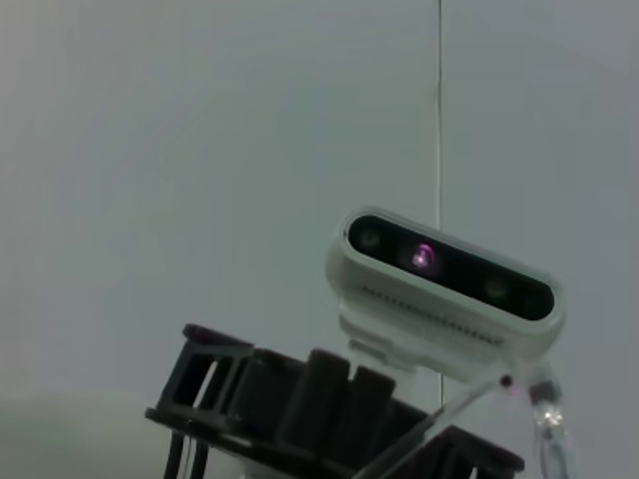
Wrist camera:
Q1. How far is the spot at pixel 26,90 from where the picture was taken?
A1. The estimated depth of the spot at pixel 26,90 from the camera is 0.747m.

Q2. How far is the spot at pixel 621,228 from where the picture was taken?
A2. The estimated depth of the spot at pixel 621,228 from the camera is 0.703m.

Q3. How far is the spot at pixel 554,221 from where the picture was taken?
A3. The estimated depth of the spot at pixel 554,221 from the camera is 0.707m.

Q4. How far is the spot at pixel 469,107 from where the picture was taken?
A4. The estimated depth of the spot at pixel 469,107 from the camera is 0.718m.

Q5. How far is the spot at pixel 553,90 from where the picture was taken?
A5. The estimated depth of the spot at pixel 553,90 from the camera is 0.714m.

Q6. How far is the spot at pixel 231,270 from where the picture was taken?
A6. The estimated depth of the spot at pixel 231,270 from the camera is 0.723m.

